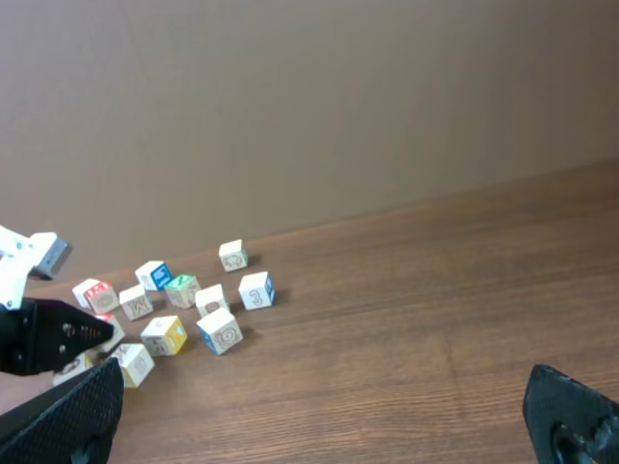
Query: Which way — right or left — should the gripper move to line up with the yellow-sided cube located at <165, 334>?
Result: left
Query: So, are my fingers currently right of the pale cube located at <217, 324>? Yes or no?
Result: Yes
